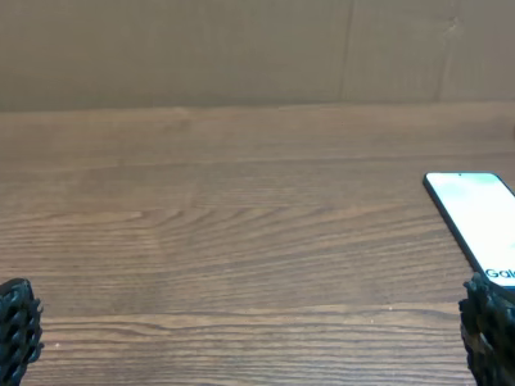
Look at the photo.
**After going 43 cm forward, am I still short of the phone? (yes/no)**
no

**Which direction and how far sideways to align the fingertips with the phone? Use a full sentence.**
For the fingers to line up with the phone, the hand should shift 21.9 cm to the right.

